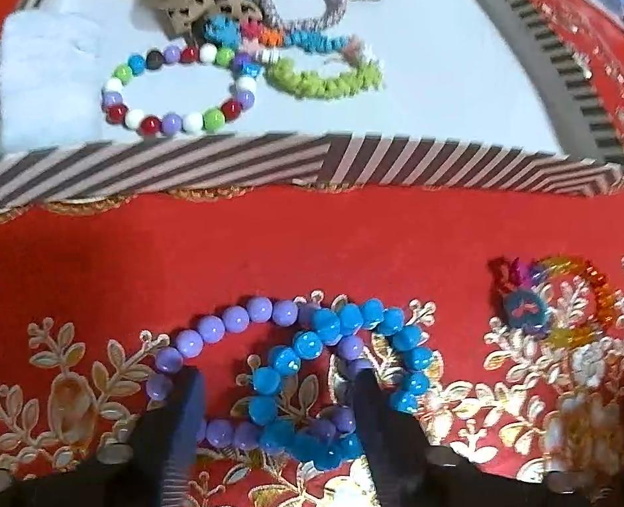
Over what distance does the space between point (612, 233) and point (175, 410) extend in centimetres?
25.6

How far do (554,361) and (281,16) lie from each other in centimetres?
23.2

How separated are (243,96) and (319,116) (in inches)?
1.44

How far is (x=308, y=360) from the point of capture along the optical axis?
14.3 centimetres

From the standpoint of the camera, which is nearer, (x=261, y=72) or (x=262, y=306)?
(x=262, y=306)

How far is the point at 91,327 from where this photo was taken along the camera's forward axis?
0.131m

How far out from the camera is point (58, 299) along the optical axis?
13.2cm

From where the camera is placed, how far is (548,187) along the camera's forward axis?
19.0 cm

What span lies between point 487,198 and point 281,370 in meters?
0.132

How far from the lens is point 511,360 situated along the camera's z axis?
15.9cm

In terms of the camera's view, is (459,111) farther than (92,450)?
Yes

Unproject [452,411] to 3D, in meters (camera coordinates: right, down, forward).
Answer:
(0.056, 0.061, 0.145)

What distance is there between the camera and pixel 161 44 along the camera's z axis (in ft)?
0.617

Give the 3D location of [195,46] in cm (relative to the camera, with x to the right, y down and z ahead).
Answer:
(-5.8, -10.9, 18.8)

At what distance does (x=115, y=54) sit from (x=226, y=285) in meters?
0.143

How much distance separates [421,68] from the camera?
215 millimetres

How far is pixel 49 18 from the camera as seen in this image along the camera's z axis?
131 mm

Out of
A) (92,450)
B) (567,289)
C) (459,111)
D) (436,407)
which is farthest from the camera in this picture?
(459,111)

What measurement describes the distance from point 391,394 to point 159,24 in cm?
22.1

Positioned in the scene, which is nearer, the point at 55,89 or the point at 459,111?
the point at 55,89

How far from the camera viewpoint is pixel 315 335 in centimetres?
13.1

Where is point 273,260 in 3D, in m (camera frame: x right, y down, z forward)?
(-0.014, 0.002, 0.155)

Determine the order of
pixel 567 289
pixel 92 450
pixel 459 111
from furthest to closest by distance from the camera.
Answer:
pixel 459 111 > pixel 567 289 > pixel 92 450
